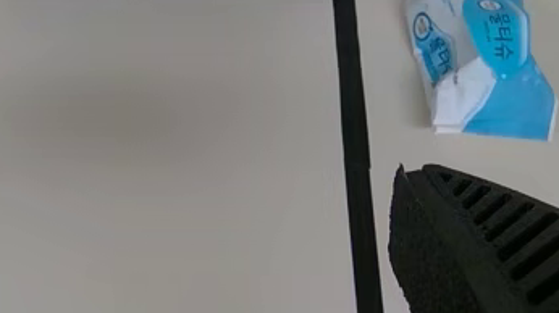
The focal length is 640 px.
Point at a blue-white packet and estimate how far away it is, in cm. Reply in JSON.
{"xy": [485, 84], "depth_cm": 45.0}
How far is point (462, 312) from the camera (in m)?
0.085
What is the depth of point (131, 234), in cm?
44.9
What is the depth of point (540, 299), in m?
0.081
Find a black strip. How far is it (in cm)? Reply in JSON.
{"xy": [349, 55], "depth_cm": 51.5}
